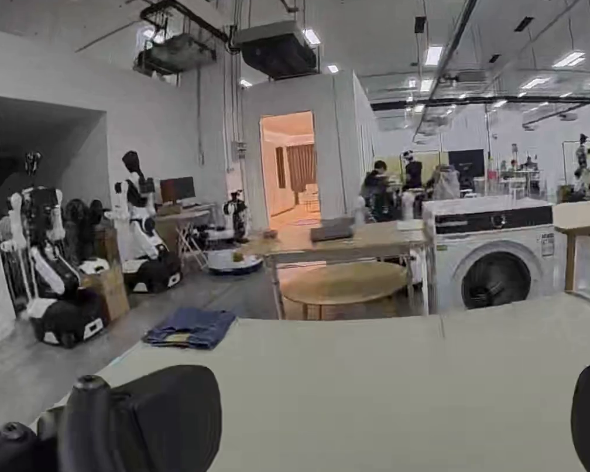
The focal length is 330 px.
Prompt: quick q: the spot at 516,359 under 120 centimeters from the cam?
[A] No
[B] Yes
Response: B

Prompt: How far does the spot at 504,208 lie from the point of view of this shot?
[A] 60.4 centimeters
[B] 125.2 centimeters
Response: B

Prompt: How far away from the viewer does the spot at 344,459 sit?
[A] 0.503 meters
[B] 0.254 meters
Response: A

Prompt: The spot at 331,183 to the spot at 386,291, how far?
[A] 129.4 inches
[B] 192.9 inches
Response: B

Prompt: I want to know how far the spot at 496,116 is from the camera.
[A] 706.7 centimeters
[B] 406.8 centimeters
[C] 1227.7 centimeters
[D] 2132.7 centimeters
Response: A

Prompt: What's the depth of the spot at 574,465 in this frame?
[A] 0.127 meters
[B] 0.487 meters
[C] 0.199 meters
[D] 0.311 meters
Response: D

